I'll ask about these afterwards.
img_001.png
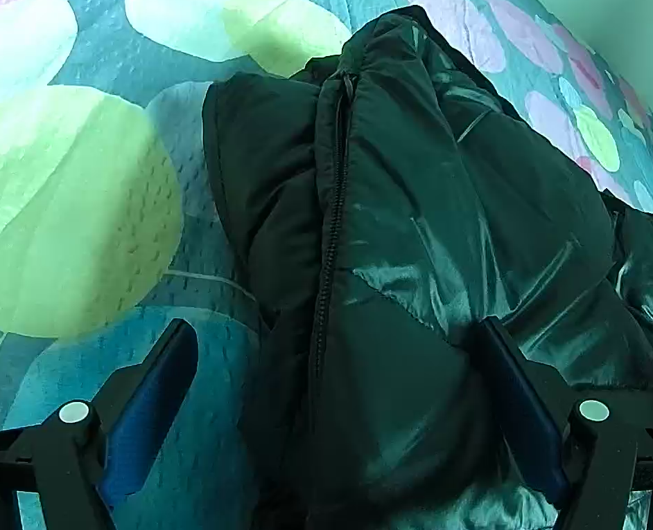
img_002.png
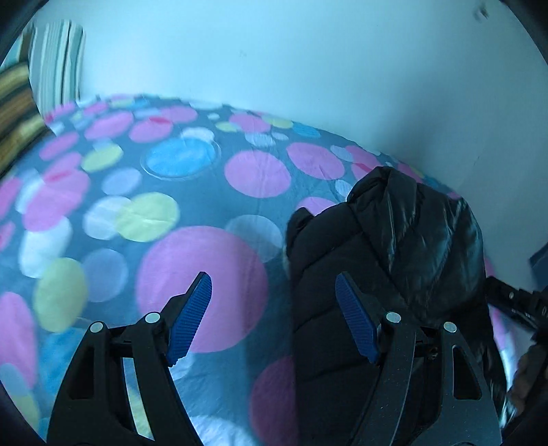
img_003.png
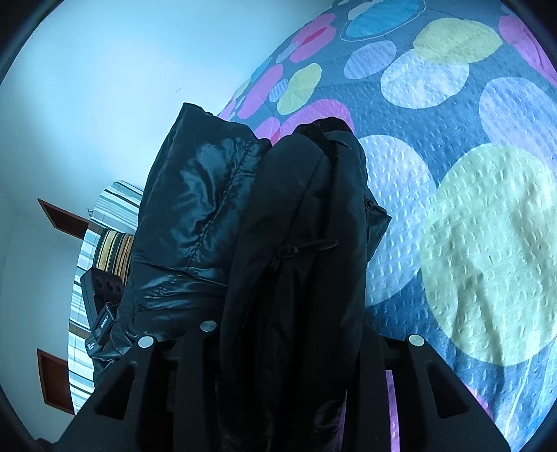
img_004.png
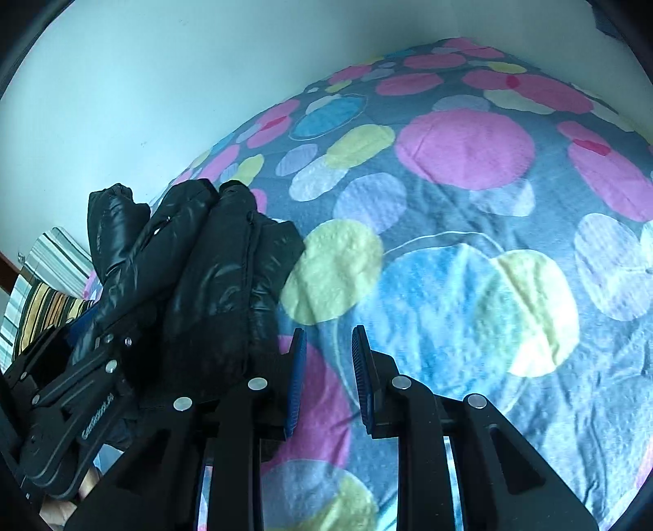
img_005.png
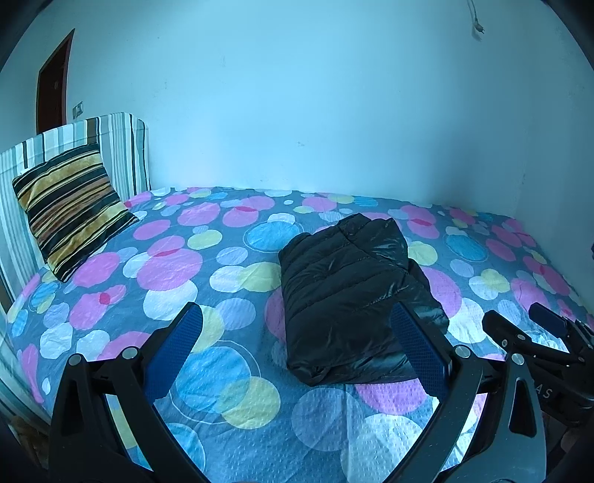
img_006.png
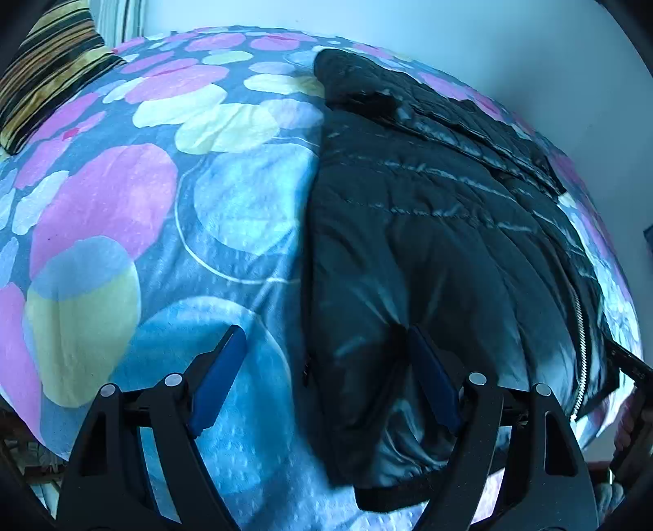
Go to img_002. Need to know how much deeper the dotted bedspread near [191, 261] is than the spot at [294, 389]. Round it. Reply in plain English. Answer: by 0.08 meters
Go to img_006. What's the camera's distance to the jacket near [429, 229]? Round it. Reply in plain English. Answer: Its depth is about 0.15 meters.
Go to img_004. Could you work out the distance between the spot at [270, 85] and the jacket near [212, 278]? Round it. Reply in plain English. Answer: About 0.70 meters apart.
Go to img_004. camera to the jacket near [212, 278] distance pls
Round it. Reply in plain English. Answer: Somewhere near 0.16 meters.
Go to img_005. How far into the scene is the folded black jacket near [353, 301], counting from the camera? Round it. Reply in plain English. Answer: The depth is 0.24 meters.
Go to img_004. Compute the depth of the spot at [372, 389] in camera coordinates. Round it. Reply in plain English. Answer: Roughly 0.08 meters.
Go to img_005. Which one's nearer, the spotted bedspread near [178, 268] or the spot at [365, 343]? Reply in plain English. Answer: The spot at [365, 343], I think.
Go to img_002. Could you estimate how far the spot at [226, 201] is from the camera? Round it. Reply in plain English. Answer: That's 0.34 meters.
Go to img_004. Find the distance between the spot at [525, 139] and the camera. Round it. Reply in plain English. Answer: About 0.18 meters from the camera.
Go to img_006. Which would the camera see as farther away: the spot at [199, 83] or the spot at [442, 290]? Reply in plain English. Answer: That's the spot at [199, 83].
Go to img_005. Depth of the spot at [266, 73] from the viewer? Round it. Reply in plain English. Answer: Roughly 0.70 meters.
